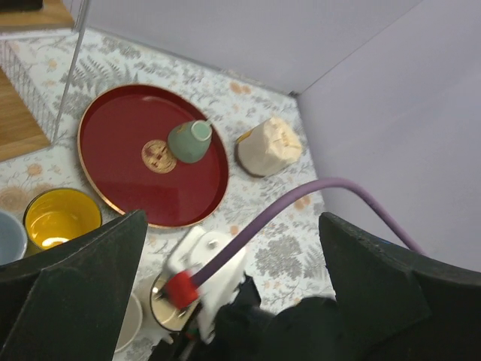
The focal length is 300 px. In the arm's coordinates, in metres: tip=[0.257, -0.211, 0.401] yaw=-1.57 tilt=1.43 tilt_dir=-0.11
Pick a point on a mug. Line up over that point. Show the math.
Mug: pixel (12, 231)
Spot straight below the gripper: (70, 300)
Gap right in the image ≈ -0.092 m
Gap up in the image ≈ 0.057 m
Image right, in the arm's axes = (cos(yaw), sin(yaw)) = (cos(-1.57), sin(-1.57)) = (0.001, -1.000)
Image up, in the arm's axes = (-sin(yaw), cos(yaw)) = (1.000, 0.001)
Move = gap right · image right + gap up · image up = -0.092 · (0.001, -1.000) + 0.057 · (1.000, 0.001) = (0.057, 0.092) m
Goal = tip + move = (0.257, -0.211) + (0.057, 0.092) = (0.314, -0.119) m
Distance to move = √(0.057² + 0.092²) = 0.108 m
Lined up before the move (within 0.02 m)? 0.108 ≥ 0.02, so no
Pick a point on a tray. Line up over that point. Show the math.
Tray: pixel (129, 165)
Spot straight below the gripper: (70, 300)
Gap right in the image ≈ 0.039 m
Gap up in the image ≈ 0.233 m
Image right, in the arm's axes = (cos(yaw), sin(yaw)) = (cos(-1.57), sin(-1.57)) = (0.001, -1.000)
Image up, in the arm's axes = (-sin(yaw), cos(yaw)) = (1.000, 0.001)
Move = gap right · image right + gap up · image up = 0.039 · (0.001, -1.000) + 0.233 · (1.000, 0.001) = (0.233, -0.039) m
Goal = tip + move = (0.257, -0.211) + (0.233, -0.039) = (0.490, -0.250) m
Distance to move = √(0.233² + (-0.039)²) = 0.236 m
Lined up before the move (within 0.02 m)? 0.236 ≥ 0.02, so no
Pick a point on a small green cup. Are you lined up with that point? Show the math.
Small green cup: pixel (189, 139)
Spot straight below the gripper: (70, 300)
Gap right in the image ≈ 0.126 m
Gap up in the image ≈ 0.299 m
Image right, in the arm's axes = (cos(yaw), sin(yaw)) = (cos(-1.57), sin(-1.57)) = (0.001, -1.000)
Image up, in the arm's axes = (-sin(yaw), cos(yaw)) = (1.000, 0.001)
Move = gap right · image right + gap up · image up = 0.126 · (0.001, -1.000) + 0.299 · (1.000, 0.001) = (0.299, -0.126) m
Goal = tip + move = (0.257, -0.211) + (0.299, -0.126) = (0.556, -0.337) m
Distance to move = √(0.299² + (-0.126)²) = 0.324 m
Lined up (within 0.02 m)? 0.324 ≥ 0.02, so no
